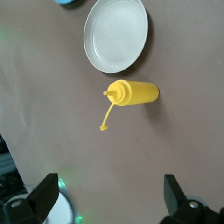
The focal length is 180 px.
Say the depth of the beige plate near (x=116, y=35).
469 mm.
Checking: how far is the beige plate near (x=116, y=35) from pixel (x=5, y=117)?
697 mm.
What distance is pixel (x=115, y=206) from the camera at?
533 mm.
